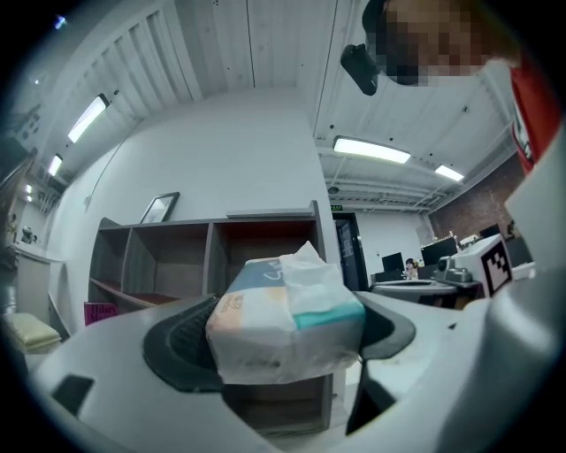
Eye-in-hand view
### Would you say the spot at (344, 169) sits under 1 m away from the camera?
No

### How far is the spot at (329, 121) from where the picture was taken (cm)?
139.0

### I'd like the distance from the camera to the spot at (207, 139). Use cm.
63.5

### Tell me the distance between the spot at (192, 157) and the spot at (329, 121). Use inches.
65.0

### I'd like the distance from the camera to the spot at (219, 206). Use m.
0.465

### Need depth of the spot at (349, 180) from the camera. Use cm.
228.5

